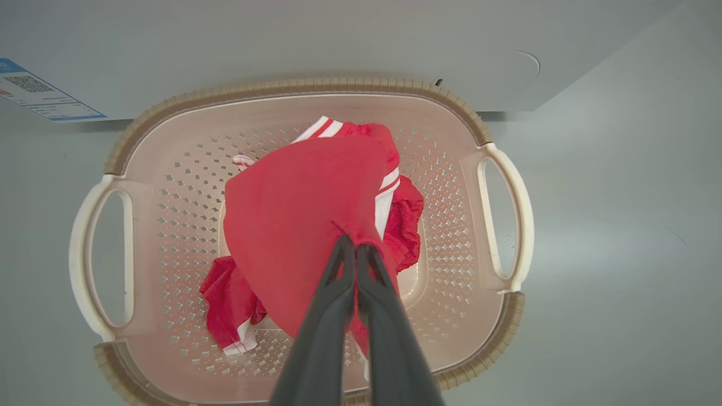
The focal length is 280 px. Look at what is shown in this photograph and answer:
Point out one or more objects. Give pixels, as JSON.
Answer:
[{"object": "clothes", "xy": [299, 213]}, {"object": "blue label", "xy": [33, 93]}, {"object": "basket", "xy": [293, 87]}]

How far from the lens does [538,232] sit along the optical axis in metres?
0.421
